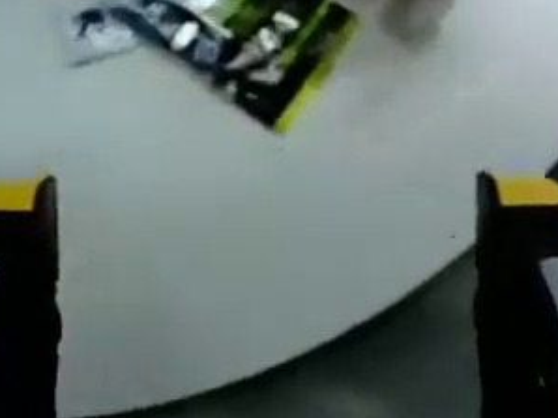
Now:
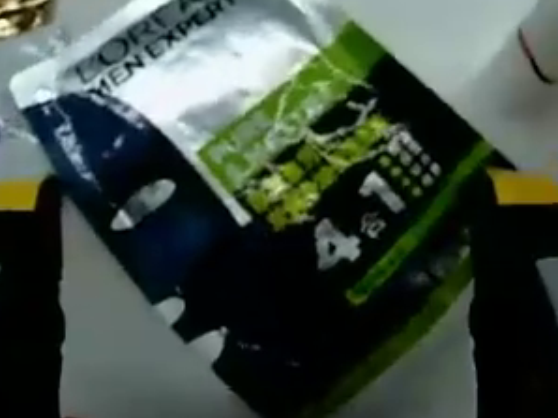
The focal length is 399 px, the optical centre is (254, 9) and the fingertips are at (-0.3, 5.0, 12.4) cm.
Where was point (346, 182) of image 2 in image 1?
[267, 17]
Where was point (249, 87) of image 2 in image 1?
out of view
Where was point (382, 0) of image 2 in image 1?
out of view
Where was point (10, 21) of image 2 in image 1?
out of view
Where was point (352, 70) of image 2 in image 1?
out of view
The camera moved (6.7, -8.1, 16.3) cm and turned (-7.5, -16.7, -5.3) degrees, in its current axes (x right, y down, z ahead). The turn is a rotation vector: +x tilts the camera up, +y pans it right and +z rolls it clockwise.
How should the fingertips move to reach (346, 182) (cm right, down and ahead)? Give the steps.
Same point in image 1: (267, 17)
Lens distortion: too large to triangulate
Estimated depth ≈ 11.4 cm
Right of the camera ≈ 2.9 cm
Down from the camera ≈ 5.4 cm
From the fingertips = (right, down, depth) - fingertips = (2.9, 5.4, 11.4) - (-0.3, 5.0, 12.4) = (3.2, 0.4, -1.0) cm
Would the fingertips close on that exact spot? maybe
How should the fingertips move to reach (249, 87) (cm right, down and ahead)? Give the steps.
Same point in image 1: out of view, so can't triangulate
Estimated depth ≈ 13.4 cm
Right of the camera = (x - centre x) · depth / focal length = (249 - 254) · 13.4 / 399 = -0.2 cm
Down from the camera = (y - centre y) · depth / focal length = (87 - 9) · 13.4 / 399 = 2.6 cm
From the fingertips = (right, down, depth) - fingertips = (-0.2, 2.6, 13.4) - (-0.3, 5.0, 12.4) = (0.1, -2.4, 1.0) cm
Would the fingertips close on that exact spot? no
